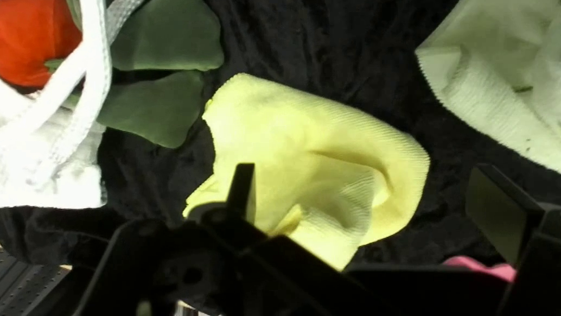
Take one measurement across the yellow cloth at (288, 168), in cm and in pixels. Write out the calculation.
True size ≈ 15.4 cm
Endpoints: (213, 142), (413, 212)
Apparent size = √((413 - 213)² + (212 - 142)²) = 212 px
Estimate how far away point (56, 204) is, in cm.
33.2
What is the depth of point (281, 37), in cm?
28.2
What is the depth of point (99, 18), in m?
0.223
